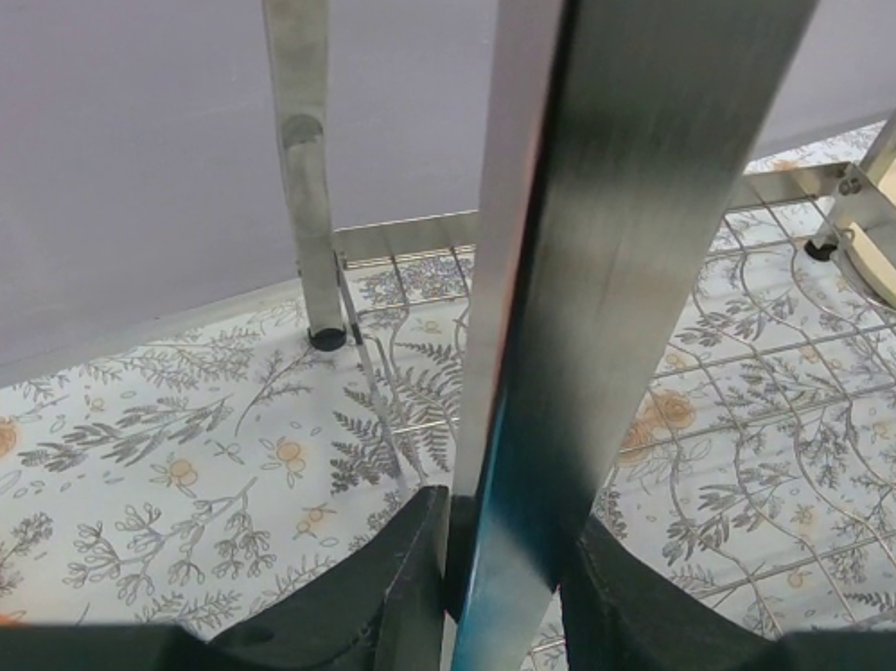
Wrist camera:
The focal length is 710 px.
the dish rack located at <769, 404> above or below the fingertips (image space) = Above
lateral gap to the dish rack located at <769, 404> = Right: 0.170 metres
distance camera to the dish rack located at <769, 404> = 0.455 metres
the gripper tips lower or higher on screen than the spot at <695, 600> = Higher
